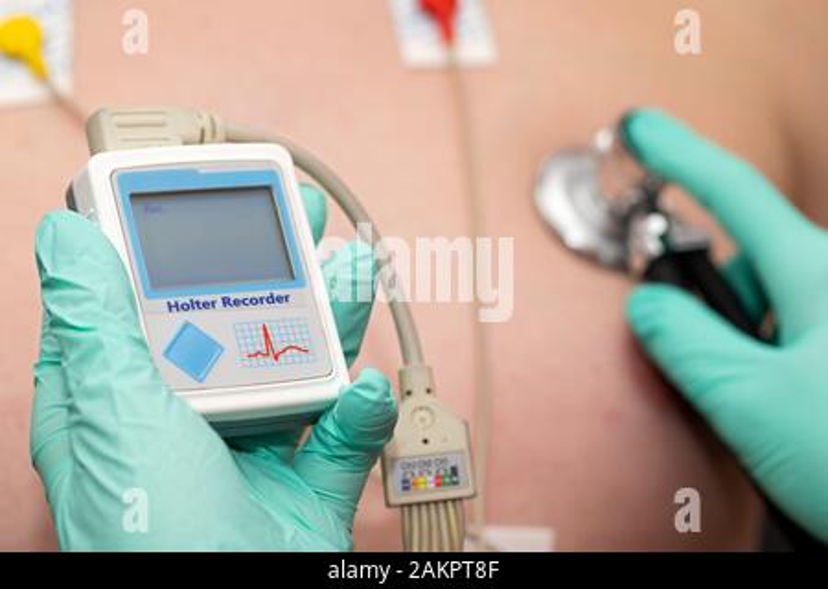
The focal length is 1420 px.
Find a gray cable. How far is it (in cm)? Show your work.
Location: (361, 229)
Endpoints: (236, 126), (422, 363)
Size in the image = sqrt((422 - 236)**2 + (363 - 126)**2) = 301 px
Real size ~ 9.9 cm
Distance = focal length * real size / size in the image = 1420 * 9.9 / 301 = 46.7 cm
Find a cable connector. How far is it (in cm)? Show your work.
Location: (425, 448)
Endpoints: (418, 367), (431, 501)
Size in the image = sqrt((431 - 418)**2 + (501 - 367)**2) = 135 px
Real size ~ 4.2 cm
Distance = focal length * real size / size in the image = 1420 * 4.2 / 135 = 44.2 cm
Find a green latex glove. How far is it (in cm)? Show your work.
Location: (175, 446)
Endpoints: (43, 358), (356, 505)
Size in the image = sqrt((356 - 43)**2 + (505 - 358)**2) = 346 px
Real size ~ 9.8 cm
Distance = focal length * real size / size in the image = 1420 * 9.8 / 346 = 40.2 cm
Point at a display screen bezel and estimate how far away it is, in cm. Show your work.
Location: (205, 184)
Endpoints: (118, 196), (297, 243)
Size in the image = sqrt((297 - 118)**2 + (243 - 196)**2) = 185 px
Real size ~ 5.5 cm
Distance = focal length * real size / size in the image = 1420 * 5.5 / 185 = 42.2 cm
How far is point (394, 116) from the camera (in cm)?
57.7
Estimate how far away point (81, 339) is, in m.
0.402
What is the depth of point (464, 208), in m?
0.570
